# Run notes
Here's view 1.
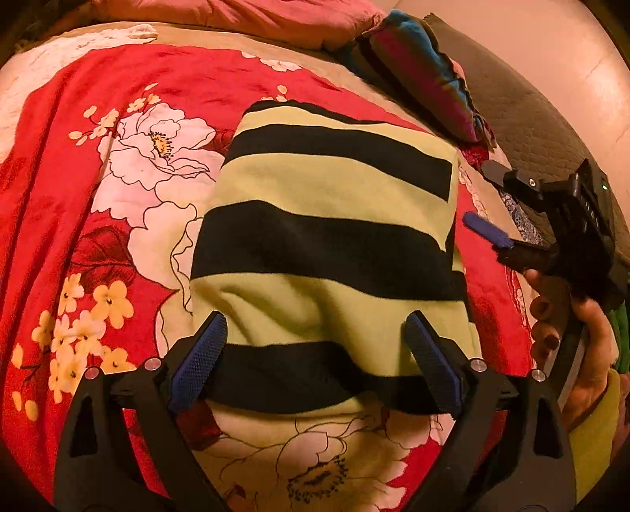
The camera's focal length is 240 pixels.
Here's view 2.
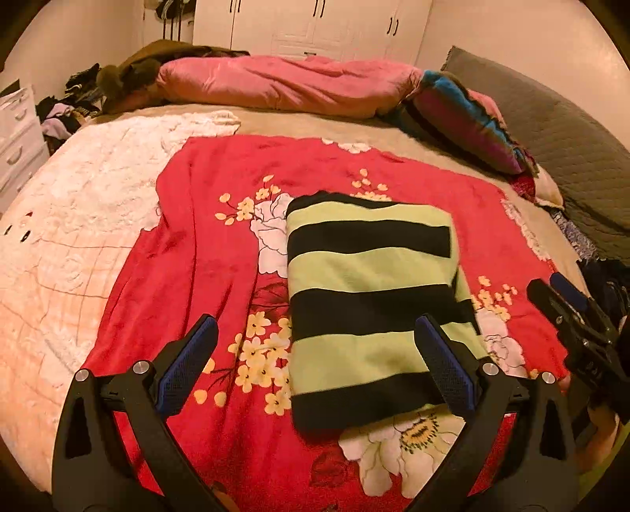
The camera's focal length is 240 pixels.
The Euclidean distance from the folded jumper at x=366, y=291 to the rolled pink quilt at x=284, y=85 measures 692mm.
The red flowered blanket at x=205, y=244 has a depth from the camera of 274mm.
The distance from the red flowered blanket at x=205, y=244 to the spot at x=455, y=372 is 281mm.
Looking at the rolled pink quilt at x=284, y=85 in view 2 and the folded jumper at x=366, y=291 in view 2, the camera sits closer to the folded jumper.
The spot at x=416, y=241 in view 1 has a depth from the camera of 124mm.
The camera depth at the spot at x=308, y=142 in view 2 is 471mm.
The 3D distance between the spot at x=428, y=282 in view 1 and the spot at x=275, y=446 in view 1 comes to 131mm.
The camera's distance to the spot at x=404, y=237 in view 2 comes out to 232mm.
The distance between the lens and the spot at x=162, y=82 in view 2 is 589mm.
